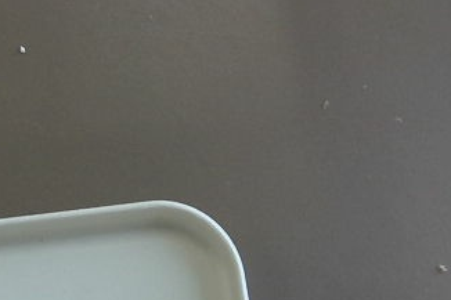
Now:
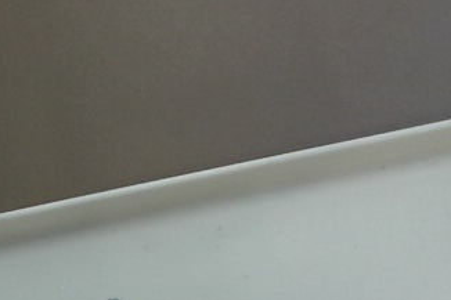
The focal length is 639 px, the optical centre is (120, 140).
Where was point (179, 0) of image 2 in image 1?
out of view
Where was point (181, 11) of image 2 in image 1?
out of view
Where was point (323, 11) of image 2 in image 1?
[30, 94]
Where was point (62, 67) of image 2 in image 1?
out of view
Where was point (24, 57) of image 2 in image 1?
out of view
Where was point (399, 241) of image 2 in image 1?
out of view
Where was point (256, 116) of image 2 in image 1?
out of view
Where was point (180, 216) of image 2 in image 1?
out of view
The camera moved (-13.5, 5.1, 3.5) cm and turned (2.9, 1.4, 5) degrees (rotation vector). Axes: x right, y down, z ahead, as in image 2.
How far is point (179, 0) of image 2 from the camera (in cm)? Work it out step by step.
Match in image 1: out of view, so can't triangulate
Depth ≈ 27.2 cm
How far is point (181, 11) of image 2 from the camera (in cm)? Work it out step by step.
Match in image 1: out of view, so can't triangulate
Depth ≈ 27.0 cm
